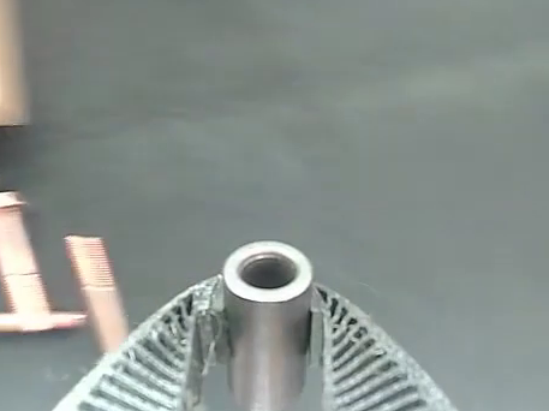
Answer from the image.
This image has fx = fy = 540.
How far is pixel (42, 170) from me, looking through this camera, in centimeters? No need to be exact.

Approx. 31cm

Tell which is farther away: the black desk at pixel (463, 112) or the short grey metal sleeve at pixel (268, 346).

The black desk

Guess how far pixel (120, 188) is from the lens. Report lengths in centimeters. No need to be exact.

Approx. 31cm

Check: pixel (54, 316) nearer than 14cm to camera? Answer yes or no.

No

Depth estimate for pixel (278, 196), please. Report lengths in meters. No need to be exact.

Approx. 0.32m

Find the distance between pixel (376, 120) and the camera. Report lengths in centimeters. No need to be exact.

Approx. 33cm

